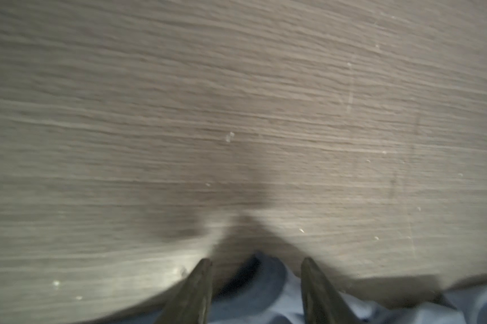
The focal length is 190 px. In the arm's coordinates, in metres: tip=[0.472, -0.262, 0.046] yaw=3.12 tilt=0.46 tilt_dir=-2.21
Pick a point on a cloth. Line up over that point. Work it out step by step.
Cloth: pixel (251, 317)
Spot straight below the gripper: (240, 248)
Gap right in the image ≈ 0.004 m
Gap up in the image ≈ -0.034 m
Image right, in the arm's axes = (cos(yaw), sin(yaw)) = (cos(3.12), sin(3.12)) = (-1.000, 0.022)
Image up, in the arm's axes = (-sin(yaw), cos(yaw)) = (-0.022, -1.000)
Move = gap right × image right + gap up × image up = 0.004 × (-1.000, 0.022) + (-0.034) × (-0.022, -1.000) = (-0.003, 0.034) m
Goal = tip + move = (0.472, -0.262) + (-0.003, 0.034) = (0.469, -0.228) m
Distance to move = √((-0.003)² + 0.034²) = 0.034 m
Lined up to begin with (within 0.02 m)? 0.034 ≥ 0.02, so no
